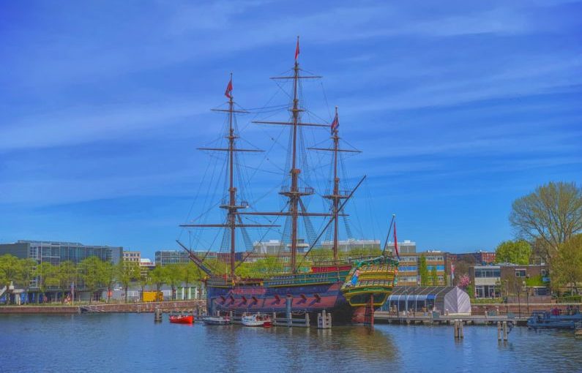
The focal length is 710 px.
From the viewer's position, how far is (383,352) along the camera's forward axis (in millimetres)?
65312

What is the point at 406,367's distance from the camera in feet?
187

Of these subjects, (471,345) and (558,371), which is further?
(471,345)

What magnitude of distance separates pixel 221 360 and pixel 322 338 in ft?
60.1

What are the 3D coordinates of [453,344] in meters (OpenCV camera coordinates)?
(16.68, 16.19, 72.62)

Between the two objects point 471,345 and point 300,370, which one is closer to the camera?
point 300,370

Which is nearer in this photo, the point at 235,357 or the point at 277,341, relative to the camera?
the point at 235,357

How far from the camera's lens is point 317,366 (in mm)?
56938

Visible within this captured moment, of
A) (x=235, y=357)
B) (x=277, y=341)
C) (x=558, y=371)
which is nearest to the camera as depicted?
(x=558, y=371)

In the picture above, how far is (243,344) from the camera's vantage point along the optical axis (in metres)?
73.5

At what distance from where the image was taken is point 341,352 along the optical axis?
2564 inches

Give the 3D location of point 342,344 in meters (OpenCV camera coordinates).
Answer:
(5.17, 15.90, 71.31)

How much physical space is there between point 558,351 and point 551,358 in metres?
4.86

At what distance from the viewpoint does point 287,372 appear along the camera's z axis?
54.2 meters

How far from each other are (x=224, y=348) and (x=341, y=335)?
15297mm

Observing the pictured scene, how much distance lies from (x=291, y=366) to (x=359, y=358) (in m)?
7.11

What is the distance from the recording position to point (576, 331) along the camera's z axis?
2963 inches

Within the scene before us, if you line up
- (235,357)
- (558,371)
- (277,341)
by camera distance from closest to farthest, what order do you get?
(558,371), (235,357), (277,341)

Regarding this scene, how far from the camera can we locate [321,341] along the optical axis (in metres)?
73.4

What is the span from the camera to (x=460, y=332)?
7712cm

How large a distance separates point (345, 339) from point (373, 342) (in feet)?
11.2

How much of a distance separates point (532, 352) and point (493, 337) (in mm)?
14038

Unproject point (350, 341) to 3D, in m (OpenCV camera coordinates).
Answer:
(6.14, 16.12, 73.31)
